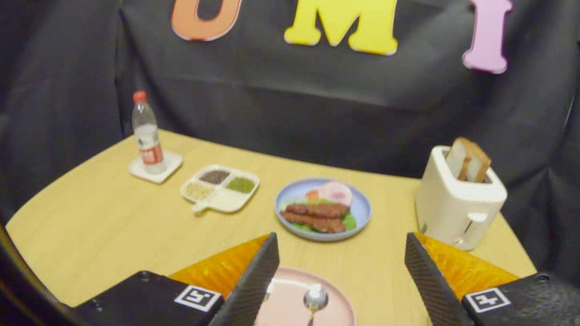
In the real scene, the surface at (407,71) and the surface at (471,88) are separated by 22.1 cm, point to point.
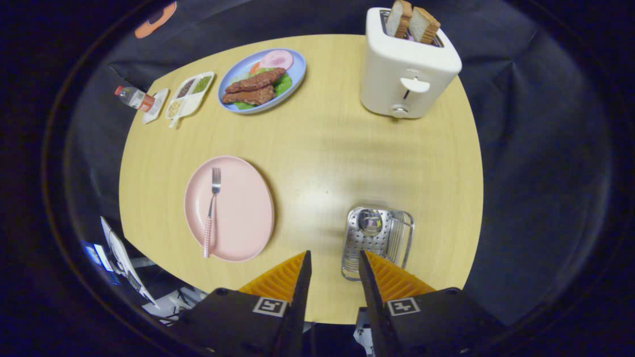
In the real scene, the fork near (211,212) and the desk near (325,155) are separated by 25.4 cm, point to point.
